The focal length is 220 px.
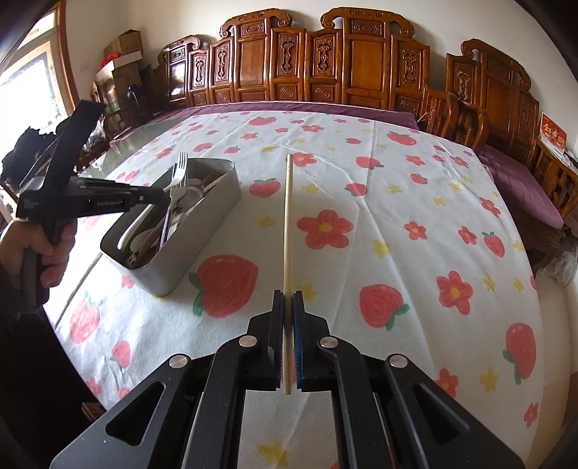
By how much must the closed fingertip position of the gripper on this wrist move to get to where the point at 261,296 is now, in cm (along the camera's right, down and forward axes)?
(-2.7, 1.7, 9.1)

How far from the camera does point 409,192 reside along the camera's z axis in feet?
1.033

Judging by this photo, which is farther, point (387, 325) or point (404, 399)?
point (387, 325)

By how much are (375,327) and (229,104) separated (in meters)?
1.470

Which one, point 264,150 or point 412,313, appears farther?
point 264,150

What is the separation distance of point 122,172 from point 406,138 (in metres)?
0.775

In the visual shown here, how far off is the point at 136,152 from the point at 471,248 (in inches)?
34.45

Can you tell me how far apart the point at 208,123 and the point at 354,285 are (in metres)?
0.671

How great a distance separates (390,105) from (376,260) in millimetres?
1138

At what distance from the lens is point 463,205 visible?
0.292 m

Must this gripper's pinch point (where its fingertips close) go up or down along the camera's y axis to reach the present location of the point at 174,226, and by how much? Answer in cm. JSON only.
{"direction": "up", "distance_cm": 5.7}

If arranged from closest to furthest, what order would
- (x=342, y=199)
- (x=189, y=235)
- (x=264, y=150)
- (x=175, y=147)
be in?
(x=189, y=235) → (x=342, y=199) → (x=264, y=150) → (x=175, y=147)

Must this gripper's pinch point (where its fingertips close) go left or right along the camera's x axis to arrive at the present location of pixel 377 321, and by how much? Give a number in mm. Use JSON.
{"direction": "right", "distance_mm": 85}

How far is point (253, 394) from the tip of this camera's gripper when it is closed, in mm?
101

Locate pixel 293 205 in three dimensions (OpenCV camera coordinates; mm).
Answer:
(8, -52, 307)

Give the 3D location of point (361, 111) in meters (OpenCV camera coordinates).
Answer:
(0.362, -0.653, 0.919)

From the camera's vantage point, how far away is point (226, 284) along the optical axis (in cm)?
23.1

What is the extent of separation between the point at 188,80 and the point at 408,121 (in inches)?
61.44

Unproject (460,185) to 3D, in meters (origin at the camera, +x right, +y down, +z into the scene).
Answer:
(0.337, -0.113, 0.329)

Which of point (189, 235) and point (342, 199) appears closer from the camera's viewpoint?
point (189, 235)

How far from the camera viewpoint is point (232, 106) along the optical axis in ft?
3.773

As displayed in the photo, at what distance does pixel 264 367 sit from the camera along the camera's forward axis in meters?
0.070

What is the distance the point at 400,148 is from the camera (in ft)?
1.384

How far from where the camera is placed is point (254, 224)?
0.946 feet

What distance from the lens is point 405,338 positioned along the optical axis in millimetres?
176

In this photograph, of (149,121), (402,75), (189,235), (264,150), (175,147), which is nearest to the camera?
(189,235)

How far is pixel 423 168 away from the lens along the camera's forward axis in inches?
14.33
